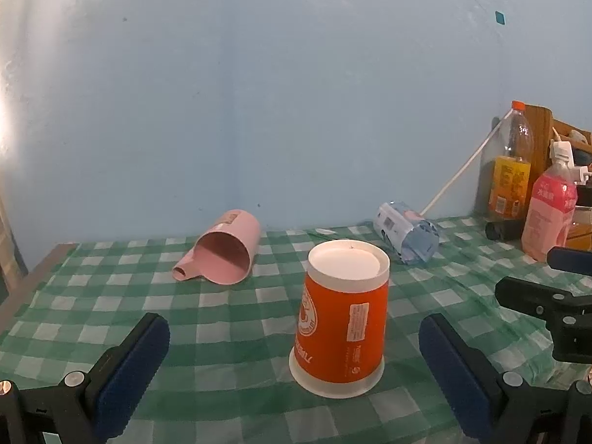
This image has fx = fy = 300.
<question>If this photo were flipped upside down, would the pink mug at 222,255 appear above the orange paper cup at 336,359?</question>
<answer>No.</answer>
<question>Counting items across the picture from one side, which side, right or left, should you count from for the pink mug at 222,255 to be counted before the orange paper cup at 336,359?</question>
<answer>Left.</answer>
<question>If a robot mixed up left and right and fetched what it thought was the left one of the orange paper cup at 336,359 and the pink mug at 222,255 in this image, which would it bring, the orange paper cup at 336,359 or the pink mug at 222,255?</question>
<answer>The orange paper cup.</answer>
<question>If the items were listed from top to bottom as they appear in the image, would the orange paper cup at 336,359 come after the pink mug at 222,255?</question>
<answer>Yes.</answer>
